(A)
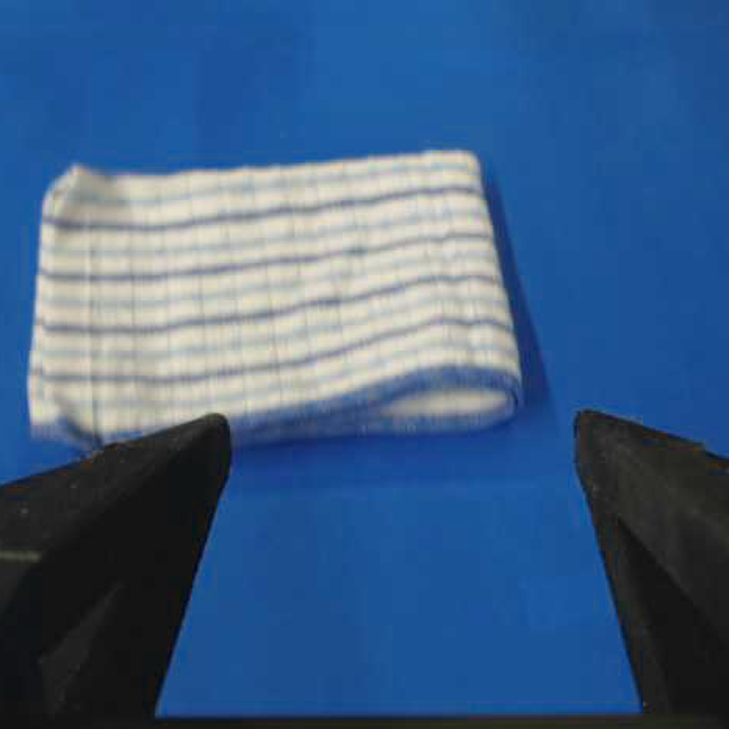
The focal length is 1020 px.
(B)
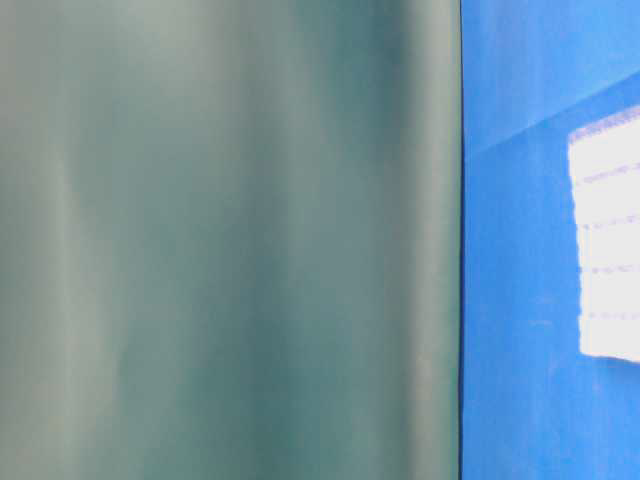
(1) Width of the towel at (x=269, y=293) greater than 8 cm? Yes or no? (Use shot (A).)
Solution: Yes
